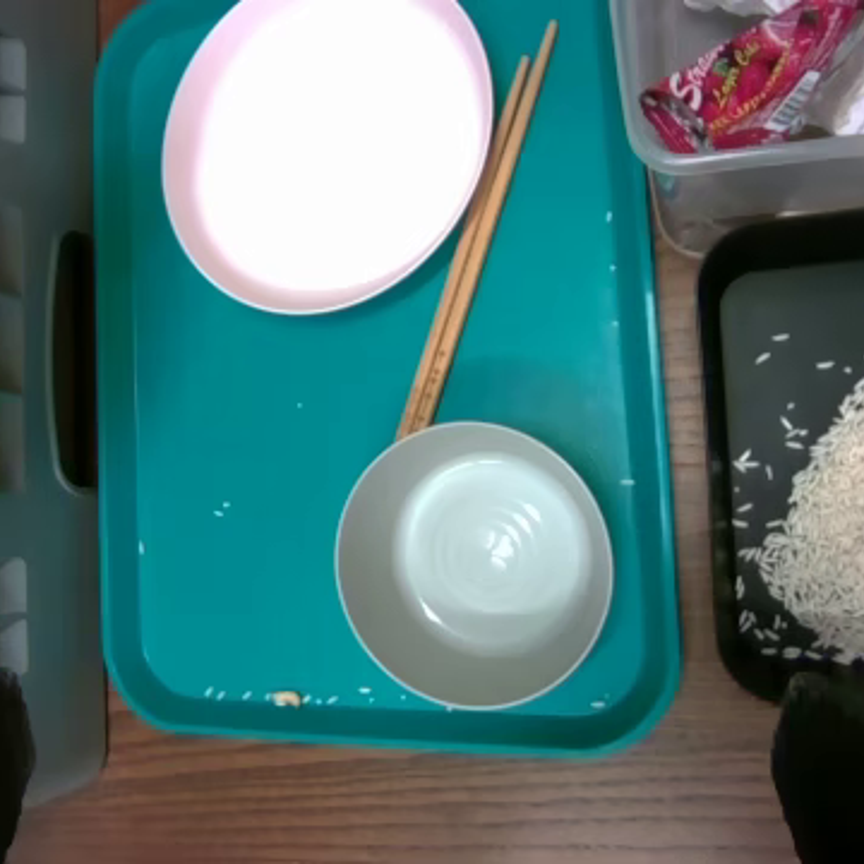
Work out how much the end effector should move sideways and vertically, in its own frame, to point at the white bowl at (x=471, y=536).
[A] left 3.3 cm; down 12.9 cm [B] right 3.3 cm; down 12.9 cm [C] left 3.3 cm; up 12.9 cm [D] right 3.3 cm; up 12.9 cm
[B]

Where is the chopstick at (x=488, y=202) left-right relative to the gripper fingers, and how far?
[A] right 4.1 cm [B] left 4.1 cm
[A]

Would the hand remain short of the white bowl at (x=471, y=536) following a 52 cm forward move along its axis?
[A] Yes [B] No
[B]

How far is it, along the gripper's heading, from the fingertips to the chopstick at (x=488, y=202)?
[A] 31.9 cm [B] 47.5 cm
[A]

